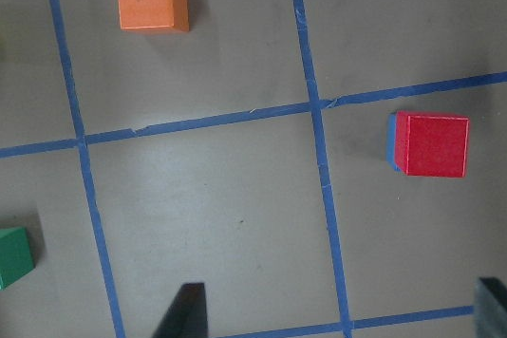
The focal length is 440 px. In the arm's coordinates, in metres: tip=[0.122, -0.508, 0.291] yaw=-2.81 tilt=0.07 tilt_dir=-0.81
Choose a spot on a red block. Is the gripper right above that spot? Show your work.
Red block: pixel (430, 145)
Spot straight below the gripper: (326, 173)
Offset right in the picture ~ 0.085 m
Offset up in the picture ~ 0.033 m
Picture right, in the arm's axes = (cos(yaw), sin(yaw)) = (cos(-2.81), sin(-2.81)) = (-0.946, -0.326)
Picture up, in the arm's axes = (-sin(yaw), cos(yaw)) = (0.326, -0.946)
Move = offset right * picture right + offset up * picture up = 0.085 * (-0.946, -0.326) + 0.033 * (0.326, -0.946) = (-0.070, -0.059) m
Target = tip + move = (0.122, -0.508) + (-0.070, -0.059) = (0.052, -0.567) m
Distance to move = sqrt((-0.070)**2 + (-0.059)**2) = 0.092 m
Lined up (within 0.02 m)? 0.092 >= 0.02, so no
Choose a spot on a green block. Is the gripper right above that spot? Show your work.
Green block: pixel (14, 252)
Spot straight below the gripper: (326, 173)
Offset right in the picture ~ -0.318 m
Offset up in the picture ~ -0.072 m
Picture right, in the arm's axes = (cos(yaw), sin(yaw)) = (cos(-2.81), sin(-2.81)) = (-0.946, -0.326)
Picture up, in the arm's axes = (-sin(yaw), cos(yaw)) = (0.326, -0.946)
Move = offset right * picture right + offset up * picture up = -0.318 * (-0.946, -0.326) + (-0.072) * (0.326, -0.946) = (0.277, 0.172) m
Target = tip + move = (0.122, -0.508) + (0.277, 0.172) = (0.399, -0.336) m
Distance to move = sqrt(0.277**2 + 0.172**2) = 0.326 m
Lined up (within 0.02 m)? 0.326 >= 0.02, so no
